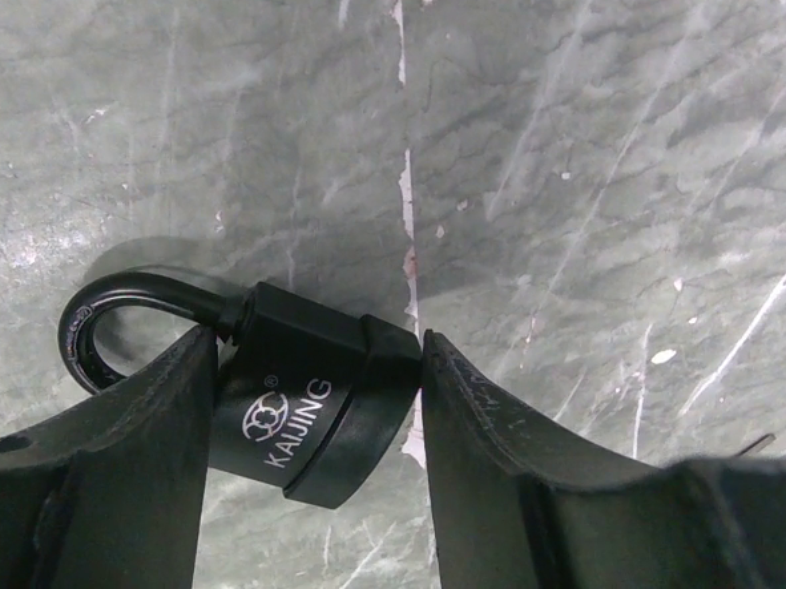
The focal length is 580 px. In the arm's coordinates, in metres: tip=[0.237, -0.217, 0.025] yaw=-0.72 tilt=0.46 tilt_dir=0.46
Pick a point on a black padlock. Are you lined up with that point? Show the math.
Black padlock: at (319, 372)
Where the gripper would land: (324, 340)
Offset right in the picture ≈ -0.002 m
Offset up in the picture ≈ -0.003 m
Picture right, in the arm's axes = (cos(yaw), sin(yaw)) = (cos(-0.72), sin(-0.72)) = (0.752, -0.659)
Picture up, in the arm's axes = (-sin(yaw), cos(yaw)) = (0.659, 0.752)
Move = offset right × picture right + offset up × picture up = -0.002 × (0.752, -0.659) + (-0.003) × (0.659, 0.752) = (-0.003, -0.001) m
New position = tip + move = (0.237, -0.217) + (-0.003, -0.001) = (0.234, -0.218) m
Length of the move = √((-0.003)² + (-0.001)²) = 0.003 m
Lined up (within 0.02 m)? 0.003 < 0.02, so yes
